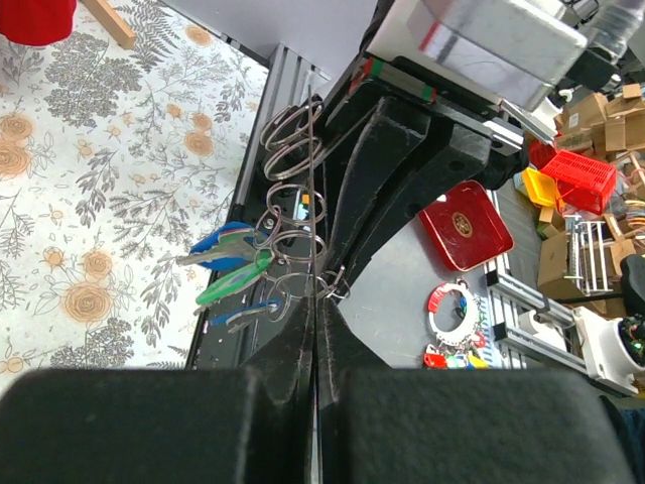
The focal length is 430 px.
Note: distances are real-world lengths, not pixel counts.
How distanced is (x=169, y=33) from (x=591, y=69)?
659 mm

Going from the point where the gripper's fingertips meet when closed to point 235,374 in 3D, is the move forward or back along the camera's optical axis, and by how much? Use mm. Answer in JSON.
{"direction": "back", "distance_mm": 116}

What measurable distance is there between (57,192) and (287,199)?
23.9cm

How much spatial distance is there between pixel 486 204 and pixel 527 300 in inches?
8.68

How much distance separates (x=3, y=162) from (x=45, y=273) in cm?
12.5

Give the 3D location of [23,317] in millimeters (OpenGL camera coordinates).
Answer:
(-265, -67, -382)

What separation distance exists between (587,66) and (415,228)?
0.656 metres

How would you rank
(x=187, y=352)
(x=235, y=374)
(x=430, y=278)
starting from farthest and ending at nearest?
1. (x=430, y=278)
2. (x=187, y=352)
3. (x=235, y=374)

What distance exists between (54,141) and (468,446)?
55.0 cm

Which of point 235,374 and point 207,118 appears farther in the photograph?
point 207,118

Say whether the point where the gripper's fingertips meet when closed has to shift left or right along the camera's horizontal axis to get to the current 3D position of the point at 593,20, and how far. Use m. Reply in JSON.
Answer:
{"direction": "right", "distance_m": 0.077}

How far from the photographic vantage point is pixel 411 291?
2.266ft

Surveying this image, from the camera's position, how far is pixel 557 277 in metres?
2.596

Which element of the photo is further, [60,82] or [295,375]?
[60,82]

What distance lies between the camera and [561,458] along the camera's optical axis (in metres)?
0.029

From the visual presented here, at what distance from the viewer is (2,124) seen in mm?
448

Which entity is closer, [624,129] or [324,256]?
[324,256]

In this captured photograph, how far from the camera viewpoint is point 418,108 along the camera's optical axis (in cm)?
16.9

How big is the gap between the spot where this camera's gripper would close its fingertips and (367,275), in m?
0.507

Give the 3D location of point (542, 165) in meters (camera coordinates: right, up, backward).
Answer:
(1.708, 0.589, -3.332)

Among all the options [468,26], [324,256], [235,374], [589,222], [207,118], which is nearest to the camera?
[235,374]

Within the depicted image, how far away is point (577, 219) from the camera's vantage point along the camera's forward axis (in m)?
2.949

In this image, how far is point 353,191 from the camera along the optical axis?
19.9 cm

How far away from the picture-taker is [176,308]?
18.34 inches

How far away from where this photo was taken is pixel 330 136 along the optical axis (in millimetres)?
217

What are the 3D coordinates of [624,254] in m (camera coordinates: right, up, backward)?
(1.875, -0.078, -2.650)

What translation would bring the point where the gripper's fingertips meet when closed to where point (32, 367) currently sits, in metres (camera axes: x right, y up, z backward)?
(-0.248, -0.088, -0.221)
